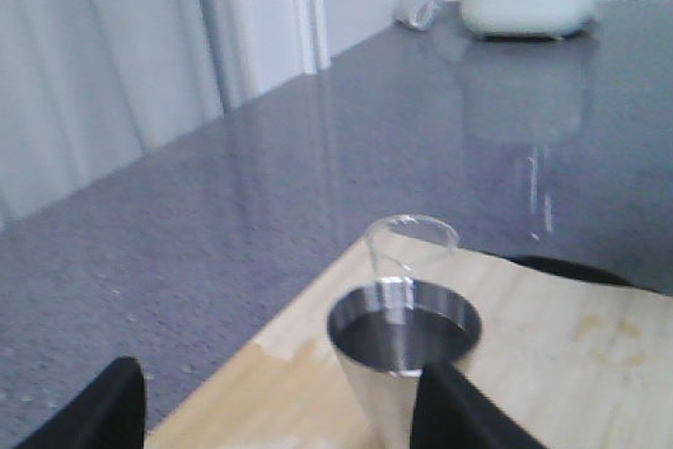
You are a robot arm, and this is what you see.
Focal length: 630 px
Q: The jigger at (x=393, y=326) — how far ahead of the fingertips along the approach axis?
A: 8.7 centimeters in the pointing direction.
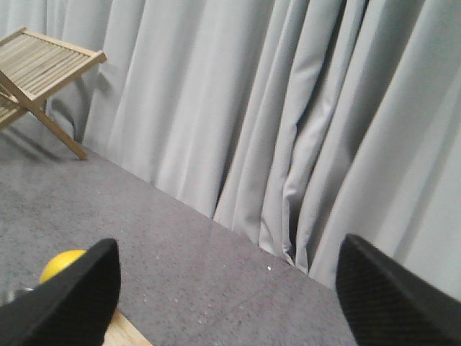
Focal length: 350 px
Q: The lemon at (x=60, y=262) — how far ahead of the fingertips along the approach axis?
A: 22.3 centimeters in the pointing direction.
